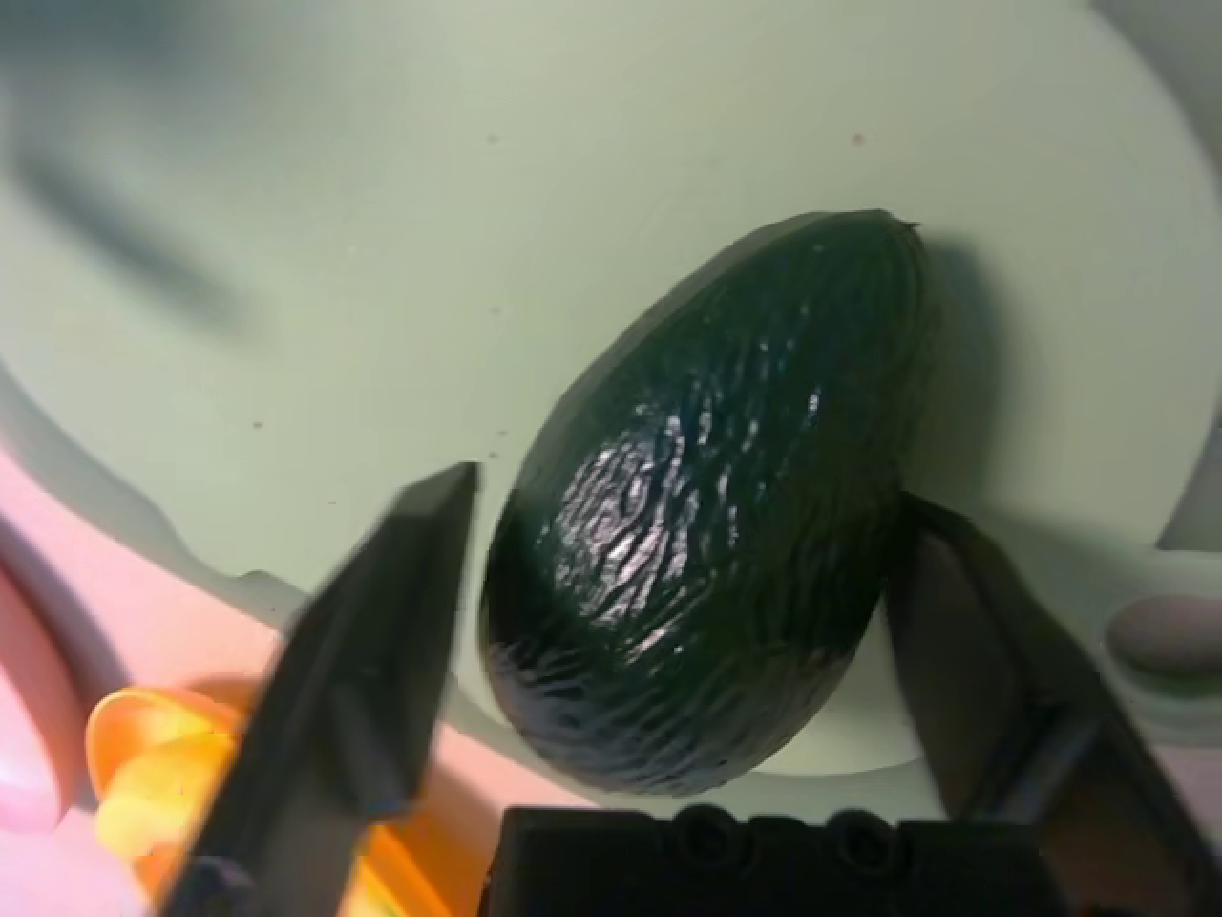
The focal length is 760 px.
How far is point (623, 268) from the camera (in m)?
0.127
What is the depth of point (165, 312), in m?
0.189
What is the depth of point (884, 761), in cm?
14.4
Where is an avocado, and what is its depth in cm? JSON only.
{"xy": [694, 543], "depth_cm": 8.4}
